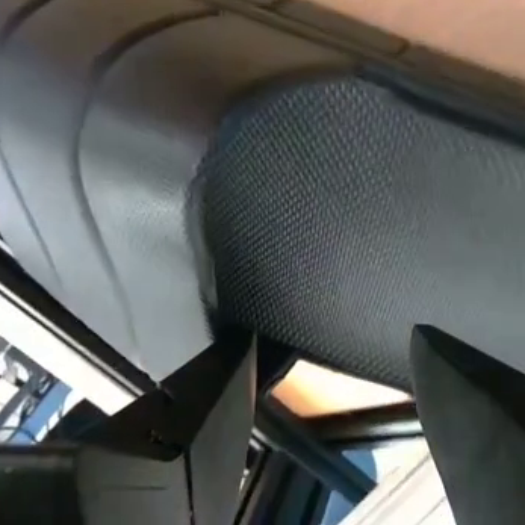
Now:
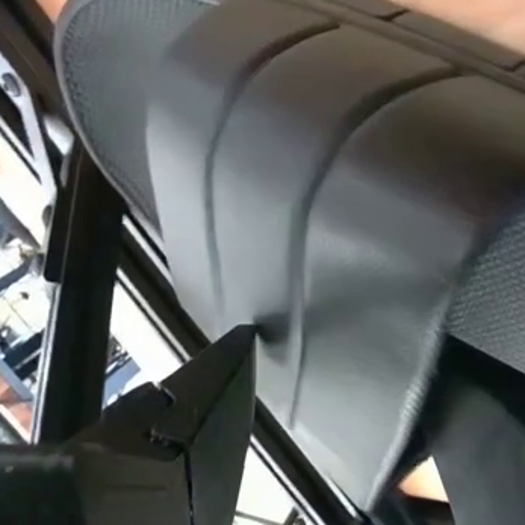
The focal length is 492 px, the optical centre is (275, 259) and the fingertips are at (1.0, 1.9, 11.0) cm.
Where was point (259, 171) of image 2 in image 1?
[31, 123]
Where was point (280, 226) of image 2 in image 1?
[62, 173]
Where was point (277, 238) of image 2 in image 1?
[64, 184]
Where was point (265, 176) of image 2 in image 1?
[37, 127]
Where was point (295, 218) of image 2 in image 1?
[70, 163]
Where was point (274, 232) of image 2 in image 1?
[60, 179]
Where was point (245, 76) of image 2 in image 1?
[7, 32]
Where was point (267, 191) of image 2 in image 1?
[42, 141]
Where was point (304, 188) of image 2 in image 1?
[70, 134]
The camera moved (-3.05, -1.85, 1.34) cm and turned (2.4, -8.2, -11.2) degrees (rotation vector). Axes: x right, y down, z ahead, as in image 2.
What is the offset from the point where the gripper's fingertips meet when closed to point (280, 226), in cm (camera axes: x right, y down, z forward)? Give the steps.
Match in image 1: (62, 173)
Lens distortion: small
With the camera's turn undone = (62, 173) rotated by (-2.4, 8.2, 11.2) degrees = (159, 167)
Disparity in x = 159 − 280 = -121 px
Pixels from centre = 159 − 275 = -116 px
Depth = (focal length × move right − pixels from centre × move ahead) ÷ disparity = (492 × (-3.05) − (-116) × 1.34) ÷ (-121) = (-1500.6 − (-155.44)) ÷ (-121) = -1345.16 ÷ (-121) = 11.1 cm
Right of the camera = (x − centre x) × depth ÷ focal length = (280 − 275) × 11.1 ÷ 492 = 0.1 cm
Down from the camera = (y − centre y) × depth ÷ focal length = (226 − 259) × 11.1 ÷ 492 = -0.7 cm
Offset = (right, down, depth) − fingertips = (0.1, -0.7, 11.1) − (1.0, 1.9, 11.0) = (-0.9, -2.6, 0.1) cm
Between the fingers? no
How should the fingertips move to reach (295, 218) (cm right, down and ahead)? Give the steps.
Match in image 1: (70, 163)
Lens distortion: small
With the camera's turn undone = (70, 163) rotated by (-2.4, 8.2, 11.2) degrees = (168, 159)
Disparity in x = 168 − 295 = -127 px
Pixels from centre = 168 − 275 = -107 px
Depth = (focal length × move right − pixels from centre × move ahead) ÷ disparity = (492 × (-3.05) − (-107) × 1.34) ÷ (-127) = (-1500.6 − (-143.38)) ÷ (-127) = -1357.22 ÷ (-127) = 10.7 cm
Right of the camera = (x − centre x) × depth ÷ focal length = (295 − 275) × 10.7 ÷ 492 = 0.4 cm
Down from the camera = (y − centre y) × depth ÷ focal length = (218 − 259) × 10.7 ÷ 492 = -0.9 cm
Offset = (right, down, depth) − fingertips = (0.4, -0.9, 10.7) − (1.0, 1.9, 11.0) = (-0.6, -2.8, -0.3) cm
Between the fingers? no
